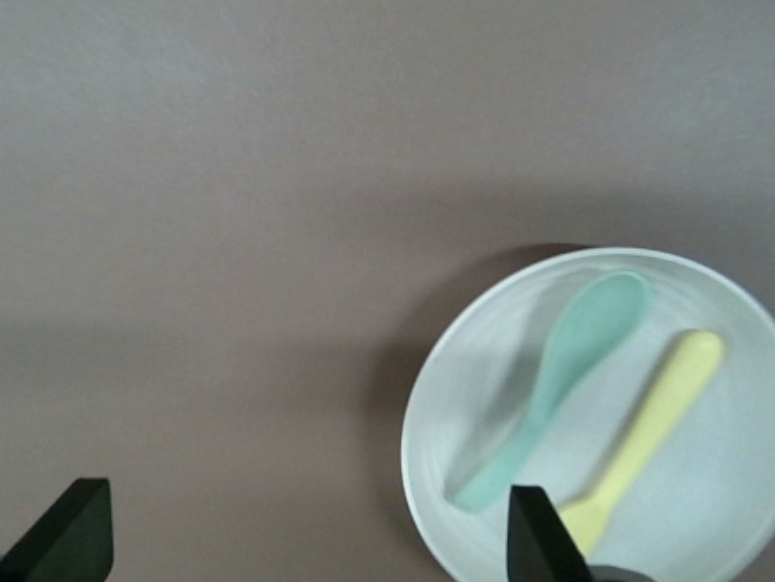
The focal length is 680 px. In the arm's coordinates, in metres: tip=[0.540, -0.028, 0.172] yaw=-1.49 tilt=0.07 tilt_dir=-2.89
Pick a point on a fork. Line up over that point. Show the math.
Fork: at (652, 426)
Going straight down, the gripper lands at: (328, 337)
Offset right in the image ~ 0.165 m
Offset up in the image ~ -0.049 m
Image right, in the arm's axes = (cos(yaw), sin(yaw)) = (cos(-1.49), sin(-1.49)) = (0.081, -0.997)
Image up, in the arm's axes = (-sin(yaw), cos(yaw)) = (0.997, 0.081)
Move = offset right * image right + offset up * image up = 0.165 * (0.081, -0.997) + (-0.049) * (0.997, 0.081) = (-0.035, -0.168) m
New position = tip + move = (0.540, -0.028) + (-0.035, -0.168) = (0.505, -0.196) m
Distance to move = sqrt((-0.035)**2 + (-0.168)**2) = 0.172 m
Lined up already (within 0.02 m)? 0.172 >= 0.02, so no
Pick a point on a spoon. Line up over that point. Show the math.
Spoon: at (562, 381)
Going straight down, the gripper lands at: (328, 337)
Offset right in the image ~ 0.116 m
Offset up in the image ~ -0.021 m
Image right, in the arm's axes = (cos(yaw), sin(yaw)) = (cos(-1.49), sin(-1.49)) = (0.081, -0.997)
Image up, in the arm's axes = (-sin(yaw), cos(yaw)) = (0.997, 0.081)
Move = offset right * image right + offset up * image up = 0.116 * (0.081, -0.997) + (-0.021) * (0.997, 0.081) = (-0.012, -0.117) m
New position = tip + move = (0.540, -0.028) + (-0.012, -0.117) = (0.528, -0.145) m
Distance to move = sqrt((-0.012)**2 + (-0.117)**2) = 0.118 m
Lined up already (within 0.02 m)? 0.118 >= 0.02, so no
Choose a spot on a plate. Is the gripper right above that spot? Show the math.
Plate: at (739, 496)
Going straight down, the gripper lands at: (328, 337)
Offset right in the image ~ 0.212 m
Offset up in the image ~ -0.089 m
Image right, in the arm's axes = (cos(yaw), sin(yaw)) = (cos(-1.49), sin(-1.49)) = (0.081, -0.997)
Image up, in the arm's axes = (-sin(yaw), cos(yaw)) = (0.997, 0.081)
Move = offset right * image right + offset up * image up = 0.212 * (0.081, -0.997) + (-0.089) * (0.997, 0.081) = (-0.072, -0.219) m
New position = tip + move = (0.540, -0.028) + (-0.072, -0.219) = (0.468, -0.247) m
Distance to move = sqrt((-0.072)**2 + (-0.219)**2) = 0.231 m
Lined up (within 0.02 m)? 0.231 >= 0.02, so no
